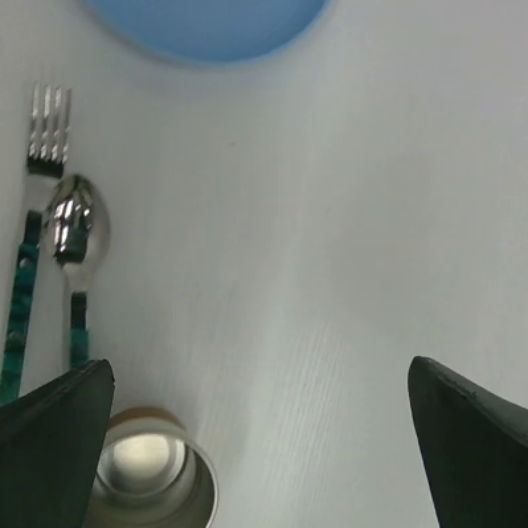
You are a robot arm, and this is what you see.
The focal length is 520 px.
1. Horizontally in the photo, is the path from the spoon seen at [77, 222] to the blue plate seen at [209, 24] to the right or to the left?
right
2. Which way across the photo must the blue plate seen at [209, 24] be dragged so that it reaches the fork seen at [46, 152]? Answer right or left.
left
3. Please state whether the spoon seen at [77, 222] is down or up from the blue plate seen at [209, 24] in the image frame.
down
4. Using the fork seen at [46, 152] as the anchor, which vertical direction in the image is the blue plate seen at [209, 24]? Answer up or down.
up
